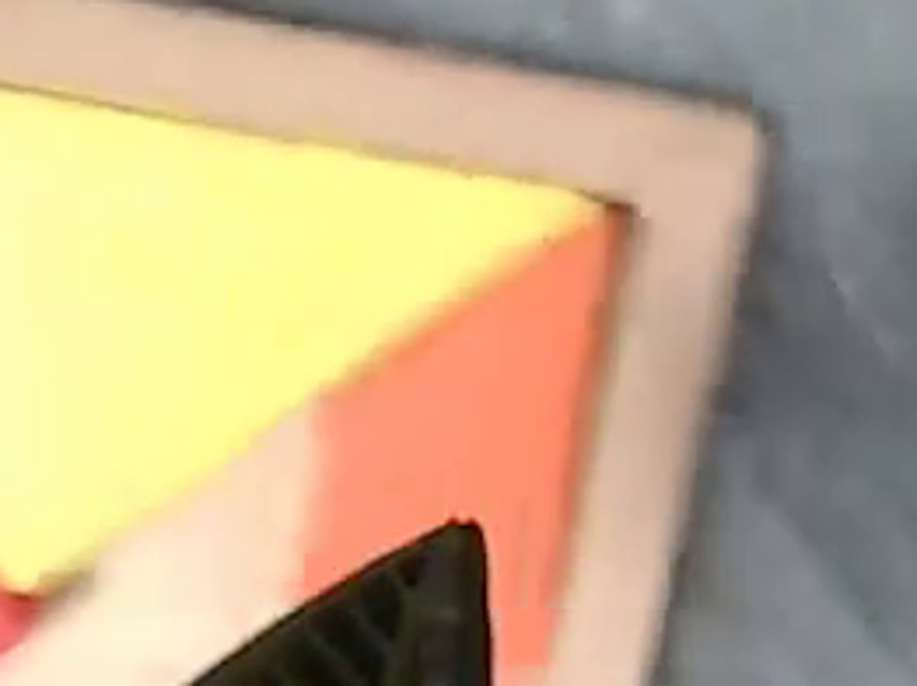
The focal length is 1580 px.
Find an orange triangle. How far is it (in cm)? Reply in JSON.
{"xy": [463, 425], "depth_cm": 16.3}
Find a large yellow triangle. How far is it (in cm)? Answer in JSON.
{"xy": [61, 295], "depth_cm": 15.9}
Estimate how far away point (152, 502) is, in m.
0.16
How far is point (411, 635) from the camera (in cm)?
11.1
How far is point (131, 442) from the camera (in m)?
0.16
